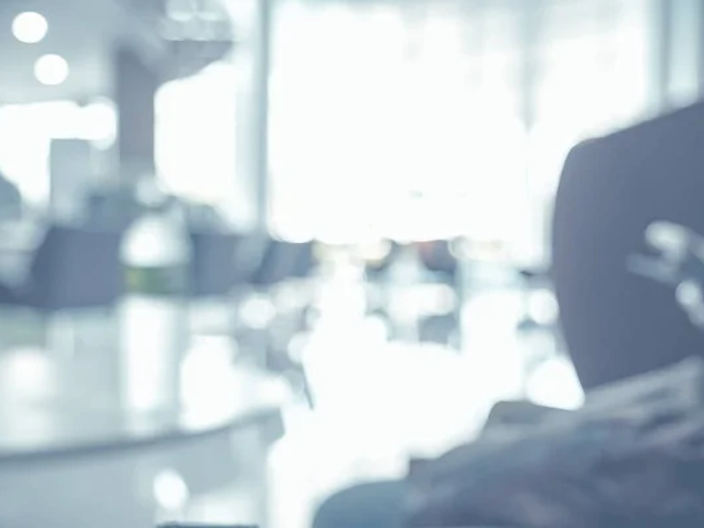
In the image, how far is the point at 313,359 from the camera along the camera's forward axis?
680 cm

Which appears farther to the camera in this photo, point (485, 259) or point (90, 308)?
point (485, 259)

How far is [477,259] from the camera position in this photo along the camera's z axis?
894 centimetres

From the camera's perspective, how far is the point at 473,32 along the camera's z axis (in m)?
9.65

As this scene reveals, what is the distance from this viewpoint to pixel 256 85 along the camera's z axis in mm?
9313

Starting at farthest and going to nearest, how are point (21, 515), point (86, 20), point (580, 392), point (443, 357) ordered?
point (86, 20), point (443, 357), point (21, 515), point (580, 392)

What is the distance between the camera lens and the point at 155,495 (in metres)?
3.06

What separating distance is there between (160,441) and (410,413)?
3.26 m

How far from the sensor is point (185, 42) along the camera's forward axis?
7.13m

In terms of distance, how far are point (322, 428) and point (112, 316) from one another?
1.47 metres

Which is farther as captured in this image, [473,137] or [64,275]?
[473,137]

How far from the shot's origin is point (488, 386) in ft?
18.4

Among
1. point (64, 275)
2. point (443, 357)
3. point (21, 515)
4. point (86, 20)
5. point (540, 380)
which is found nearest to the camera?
point (21, 515)

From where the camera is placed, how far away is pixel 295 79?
958 cm

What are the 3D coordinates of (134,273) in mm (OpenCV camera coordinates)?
(-1450, 66, 6634)

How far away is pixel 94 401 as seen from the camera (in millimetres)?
1773

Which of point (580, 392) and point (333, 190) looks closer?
point (580, 392)

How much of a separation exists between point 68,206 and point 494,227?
156 inches

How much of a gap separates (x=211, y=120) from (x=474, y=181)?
2555 mm

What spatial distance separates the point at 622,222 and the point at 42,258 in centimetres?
402

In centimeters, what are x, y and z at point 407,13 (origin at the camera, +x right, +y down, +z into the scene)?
(55, -248, 984)

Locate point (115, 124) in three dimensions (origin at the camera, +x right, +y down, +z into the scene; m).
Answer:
(-2.11, -1.24, 8.90)

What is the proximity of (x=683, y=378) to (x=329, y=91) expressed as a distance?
9007 millimetres
